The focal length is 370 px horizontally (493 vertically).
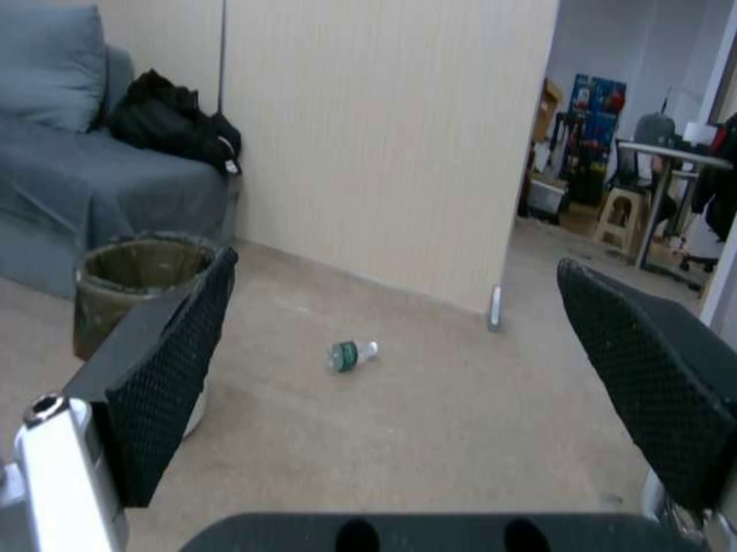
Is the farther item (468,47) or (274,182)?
(274,182)

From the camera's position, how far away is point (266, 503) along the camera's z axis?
0.666 meters

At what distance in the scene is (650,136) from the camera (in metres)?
2.902

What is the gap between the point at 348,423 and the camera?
877mm

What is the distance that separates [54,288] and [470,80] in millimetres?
1443

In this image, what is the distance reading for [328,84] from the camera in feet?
4.993

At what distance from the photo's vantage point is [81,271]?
25.22 inches

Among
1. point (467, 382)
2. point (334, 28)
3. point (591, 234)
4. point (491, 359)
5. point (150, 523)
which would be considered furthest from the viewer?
point (591, 234)

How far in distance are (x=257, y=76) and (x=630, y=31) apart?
22.954 feet

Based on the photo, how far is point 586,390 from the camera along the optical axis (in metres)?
1.225

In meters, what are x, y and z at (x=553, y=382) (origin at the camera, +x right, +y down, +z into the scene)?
(0.597, 0.255, 1.223)

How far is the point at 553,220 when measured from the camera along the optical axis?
160.26 inches

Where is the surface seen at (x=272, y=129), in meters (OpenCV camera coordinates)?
(-0.417, -0.477, 1.604)

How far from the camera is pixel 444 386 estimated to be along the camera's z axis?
42.90 inches

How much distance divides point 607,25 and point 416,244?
21.693 feet

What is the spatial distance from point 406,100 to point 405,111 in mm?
30

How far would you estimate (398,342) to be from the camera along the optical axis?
1.249 meters

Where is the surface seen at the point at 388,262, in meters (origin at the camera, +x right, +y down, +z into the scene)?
(0.080, -0.051, 1.631)

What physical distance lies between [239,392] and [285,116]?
3.260 ft

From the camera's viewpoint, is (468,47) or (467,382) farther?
(468,47)

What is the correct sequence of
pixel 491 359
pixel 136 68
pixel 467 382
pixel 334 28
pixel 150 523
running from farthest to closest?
pixel 136 68, pixel 334 28, pixel 491 359, pixel 467 382, pixel 150 523

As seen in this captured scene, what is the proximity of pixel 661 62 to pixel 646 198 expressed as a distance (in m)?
3.779

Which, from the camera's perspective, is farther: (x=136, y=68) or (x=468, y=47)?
(x=136, y=68)
